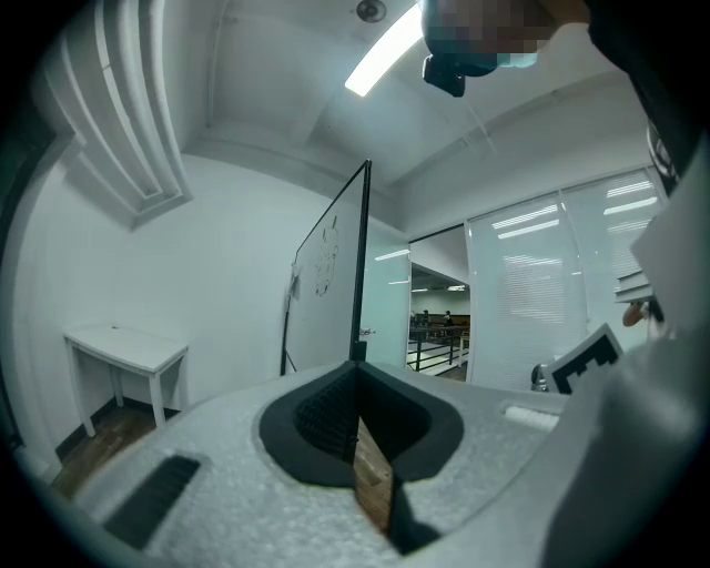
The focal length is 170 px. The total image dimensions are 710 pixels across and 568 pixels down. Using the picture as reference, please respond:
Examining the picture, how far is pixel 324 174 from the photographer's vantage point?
195.4cm

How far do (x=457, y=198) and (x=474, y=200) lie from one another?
244 mm

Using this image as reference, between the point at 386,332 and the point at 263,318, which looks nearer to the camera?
the point at 263,318

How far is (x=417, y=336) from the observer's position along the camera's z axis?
110.50 inches

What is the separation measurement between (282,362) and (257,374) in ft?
0.814

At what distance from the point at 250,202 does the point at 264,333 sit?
124.0cm

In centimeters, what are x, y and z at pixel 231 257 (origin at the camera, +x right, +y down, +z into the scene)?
(-107.6, -20.6, 125.3)

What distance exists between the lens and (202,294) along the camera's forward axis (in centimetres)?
109.9

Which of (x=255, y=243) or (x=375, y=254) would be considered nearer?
(x=255, y=243)

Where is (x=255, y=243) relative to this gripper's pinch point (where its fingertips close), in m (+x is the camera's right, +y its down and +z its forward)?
(-0.914, -0.401, 1.264)

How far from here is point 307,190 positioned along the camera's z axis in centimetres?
171.3

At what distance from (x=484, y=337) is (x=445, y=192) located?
195.5 cm

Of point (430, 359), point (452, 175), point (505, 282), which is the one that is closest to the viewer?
point (505, 282)

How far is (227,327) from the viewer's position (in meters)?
1.182

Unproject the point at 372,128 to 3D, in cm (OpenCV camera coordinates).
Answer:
(21.3, -196.0, 168.6)

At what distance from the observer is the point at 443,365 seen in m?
3.224

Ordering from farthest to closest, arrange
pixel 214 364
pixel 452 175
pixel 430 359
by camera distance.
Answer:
pixel 430 359, pixel 452 175, pixel 214 364

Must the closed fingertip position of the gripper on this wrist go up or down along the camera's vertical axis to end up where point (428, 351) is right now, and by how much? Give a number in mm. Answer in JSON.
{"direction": "down", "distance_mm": 1383}

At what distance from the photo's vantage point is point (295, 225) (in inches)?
62.65

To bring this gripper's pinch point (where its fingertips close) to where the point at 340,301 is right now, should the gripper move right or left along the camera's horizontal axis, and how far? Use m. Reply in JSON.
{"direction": "left", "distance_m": 0.052}

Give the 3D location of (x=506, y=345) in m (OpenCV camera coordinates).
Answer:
(1.431, 0.608, 1.212)

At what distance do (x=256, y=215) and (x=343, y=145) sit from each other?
161.8cm

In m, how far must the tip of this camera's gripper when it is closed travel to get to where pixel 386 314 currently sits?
1.995

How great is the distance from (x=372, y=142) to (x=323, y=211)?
1279 millimetres

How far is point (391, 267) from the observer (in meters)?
2.172

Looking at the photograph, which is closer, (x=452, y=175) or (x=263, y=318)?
(x=263, y=318)

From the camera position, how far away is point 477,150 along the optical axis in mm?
1623
